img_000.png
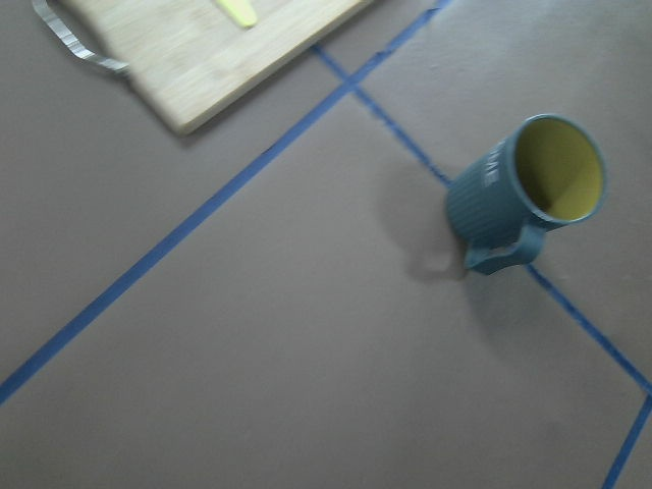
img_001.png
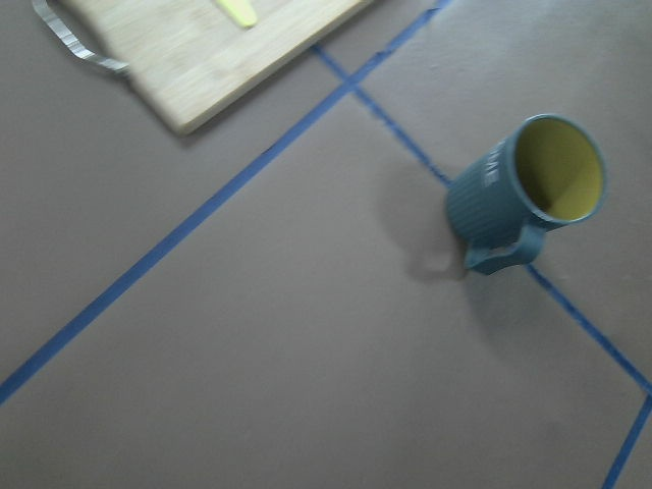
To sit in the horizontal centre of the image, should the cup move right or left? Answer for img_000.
left
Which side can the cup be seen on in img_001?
right
